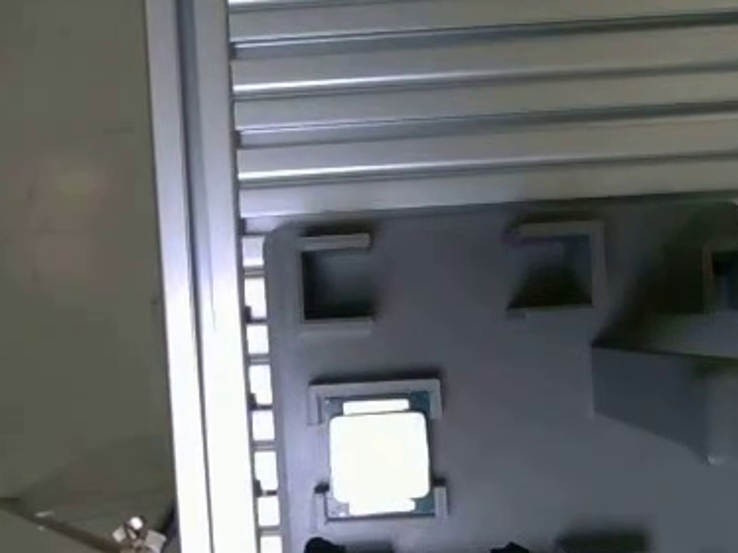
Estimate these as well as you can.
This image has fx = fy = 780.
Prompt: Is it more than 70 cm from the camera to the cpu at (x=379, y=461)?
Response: No

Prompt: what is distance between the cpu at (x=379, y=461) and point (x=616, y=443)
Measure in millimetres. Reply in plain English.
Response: The actual distance between the cpu at (x=379, y=461) and point (x=616, y=443) is close to 107 mm.

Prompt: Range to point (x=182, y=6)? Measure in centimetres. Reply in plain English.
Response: Seen from the camera, point (x=182, y=6) lies at a depth of 35.9 cm.

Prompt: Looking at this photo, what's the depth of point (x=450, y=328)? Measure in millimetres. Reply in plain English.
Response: Seen from the camera, point (x=450, y=328) lies at a depth of 344 mm.

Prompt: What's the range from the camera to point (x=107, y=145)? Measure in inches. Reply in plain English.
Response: Along the camera's viewing axis, point (x=107, y=145) is 47.4 in out.

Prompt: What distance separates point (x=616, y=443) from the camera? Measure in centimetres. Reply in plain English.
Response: The distance between the lens and point (x=616, y=443) is 34.4 cm.

